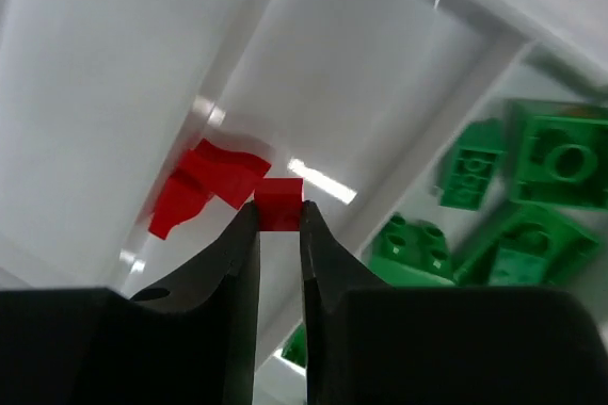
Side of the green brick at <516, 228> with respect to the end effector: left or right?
Right
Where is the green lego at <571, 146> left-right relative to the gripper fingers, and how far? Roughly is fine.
9 centimeters to the right
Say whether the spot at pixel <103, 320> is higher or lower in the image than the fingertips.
Lower
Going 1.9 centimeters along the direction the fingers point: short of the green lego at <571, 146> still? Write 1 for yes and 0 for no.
0
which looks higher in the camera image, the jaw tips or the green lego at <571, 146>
The green lego at <571, 146>
